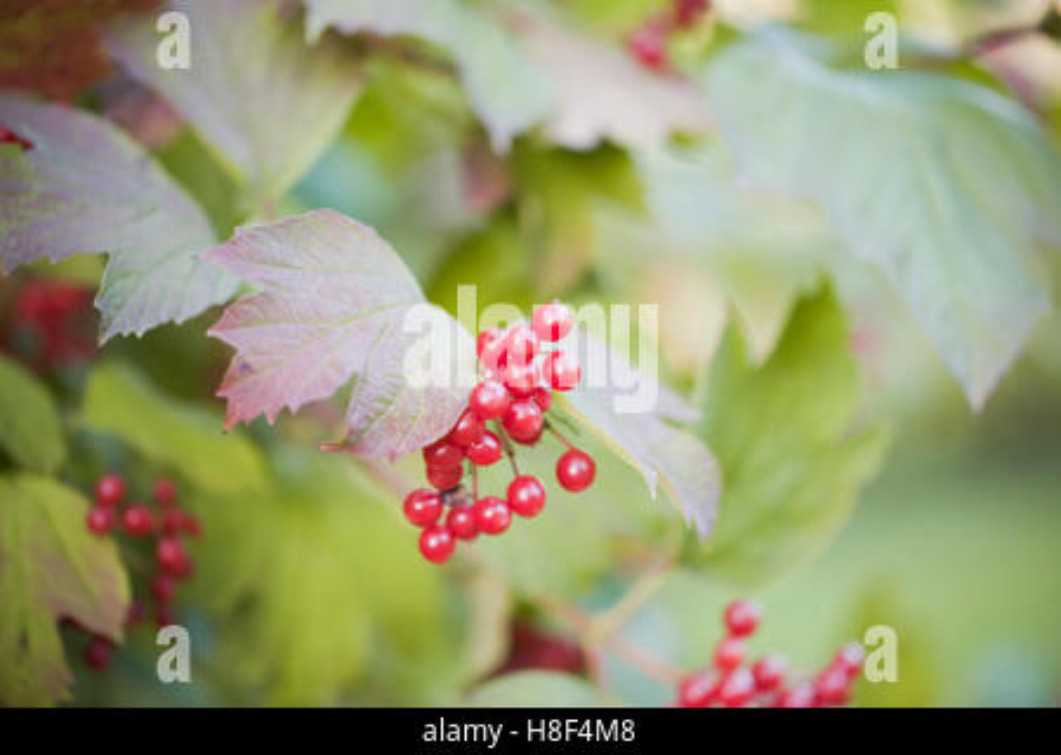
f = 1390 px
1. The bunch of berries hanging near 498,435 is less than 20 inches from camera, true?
yes
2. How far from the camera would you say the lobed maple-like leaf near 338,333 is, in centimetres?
29.4 centimetres from the camera.
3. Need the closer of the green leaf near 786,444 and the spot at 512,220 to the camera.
Should be the green leaf near 786,444.
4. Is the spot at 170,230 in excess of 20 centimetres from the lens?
yes
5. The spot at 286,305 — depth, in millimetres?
It's roughly 293 millimetres from the lens.
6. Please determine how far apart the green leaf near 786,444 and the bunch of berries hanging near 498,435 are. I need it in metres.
Looks like 0.116 metres.
